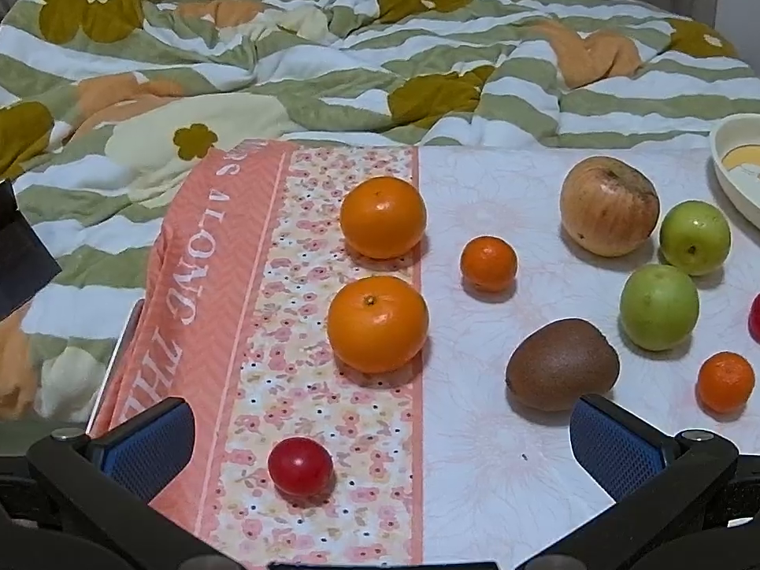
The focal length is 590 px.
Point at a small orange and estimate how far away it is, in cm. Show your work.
Pixel: (490, 261)
Edge pixels: (460, 264), (517, 264)
Size in pixels = 517 - 460 = 57 px
True size ≈ 3.7 cm
Distance from the camera = focal length · true size / size in pixels = 590 · 3.7 / 57 = 38.3 cm
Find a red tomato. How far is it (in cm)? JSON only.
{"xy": [302, 468], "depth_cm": 27.6}
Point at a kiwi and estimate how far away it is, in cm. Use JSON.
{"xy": [564, 360], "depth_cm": 30.1}
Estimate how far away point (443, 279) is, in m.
0.40
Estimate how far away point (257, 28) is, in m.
1.03
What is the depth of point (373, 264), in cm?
40.7
